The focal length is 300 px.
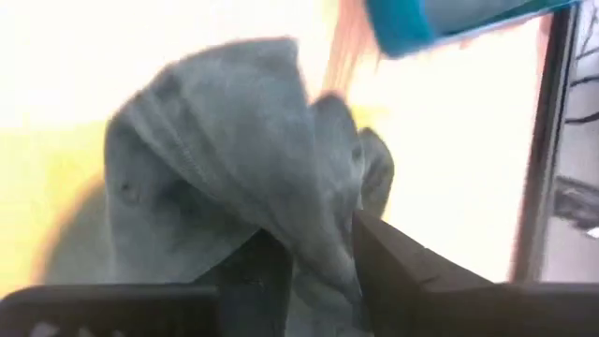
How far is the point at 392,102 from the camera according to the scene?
0.295 metres

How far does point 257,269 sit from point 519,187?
0.396m

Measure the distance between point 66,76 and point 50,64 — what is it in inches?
0.48

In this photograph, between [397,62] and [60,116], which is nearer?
[60,116]

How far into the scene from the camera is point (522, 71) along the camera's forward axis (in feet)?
1.175

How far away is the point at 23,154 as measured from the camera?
7.87 inches

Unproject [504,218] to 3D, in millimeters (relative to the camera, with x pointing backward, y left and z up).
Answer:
(-344, -238, -55)

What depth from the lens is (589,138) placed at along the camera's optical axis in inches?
69.38

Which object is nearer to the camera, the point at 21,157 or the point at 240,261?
the point at 240,261

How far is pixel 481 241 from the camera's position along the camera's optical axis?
0.332 m

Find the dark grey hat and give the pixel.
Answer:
(234, 160)

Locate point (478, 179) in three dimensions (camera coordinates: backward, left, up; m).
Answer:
(-0.331, -0.200, -0.010)

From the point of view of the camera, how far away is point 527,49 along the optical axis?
0.361m

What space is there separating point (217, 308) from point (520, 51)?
0.453 metres

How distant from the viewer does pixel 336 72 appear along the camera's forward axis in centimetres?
27.5

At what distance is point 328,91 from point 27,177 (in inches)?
9.17

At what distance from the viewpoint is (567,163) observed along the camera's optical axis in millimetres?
1696

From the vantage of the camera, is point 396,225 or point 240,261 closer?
point 240,261
